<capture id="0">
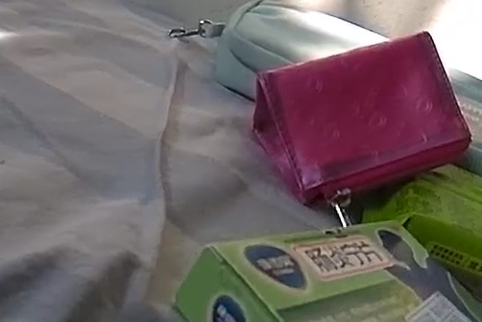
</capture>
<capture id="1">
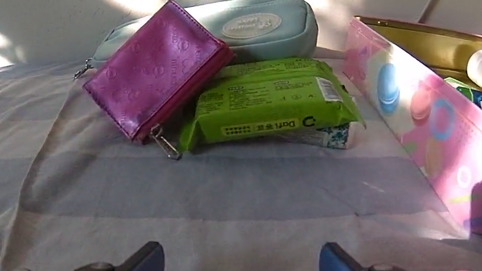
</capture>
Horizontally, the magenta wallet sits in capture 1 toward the left.
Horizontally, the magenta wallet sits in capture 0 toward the right.
